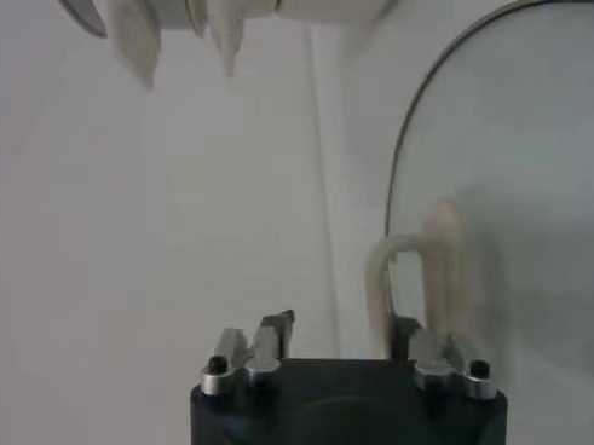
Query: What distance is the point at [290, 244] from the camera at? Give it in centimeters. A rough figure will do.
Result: In camera coordinates, the point at [290, 244] has a depth of 59 centimeters.
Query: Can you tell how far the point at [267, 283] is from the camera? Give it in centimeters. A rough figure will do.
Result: The distance between the lens and the point at [267, 283] is 59 centimeters.
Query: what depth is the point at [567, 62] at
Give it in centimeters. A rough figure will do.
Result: The point at [567, 62] is at a depth of 15 centimeters.
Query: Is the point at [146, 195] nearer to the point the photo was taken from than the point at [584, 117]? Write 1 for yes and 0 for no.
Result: 0
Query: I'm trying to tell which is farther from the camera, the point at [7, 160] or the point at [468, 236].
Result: Between the point at [7, 160] and the point at [468, 236], the greater distance from the camera belongs to the point at [7, 160].
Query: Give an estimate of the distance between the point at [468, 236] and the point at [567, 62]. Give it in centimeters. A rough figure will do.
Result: From the point at [468, 236] to the point at [567, 62] it is 12 centimeters.
